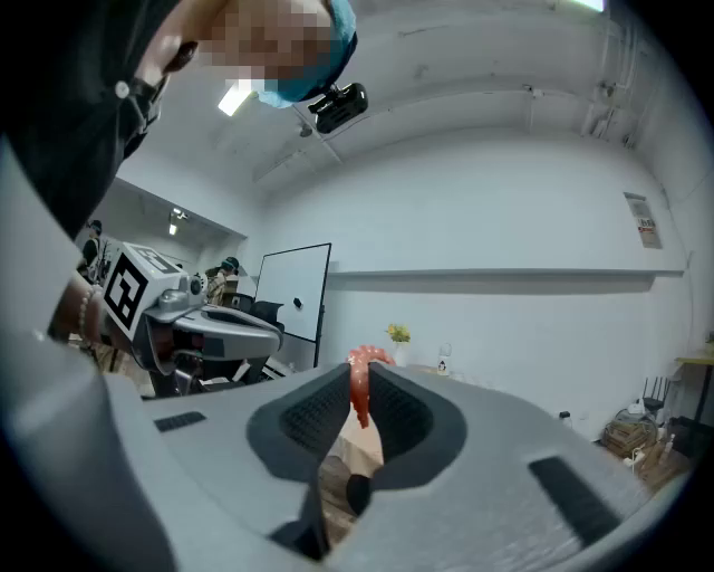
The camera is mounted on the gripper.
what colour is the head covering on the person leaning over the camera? It's light blue.
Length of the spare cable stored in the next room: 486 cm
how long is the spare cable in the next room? 486 cm
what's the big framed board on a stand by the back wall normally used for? writing and drawing on
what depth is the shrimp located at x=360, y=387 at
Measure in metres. Around 0.10 m.
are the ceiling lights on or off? on
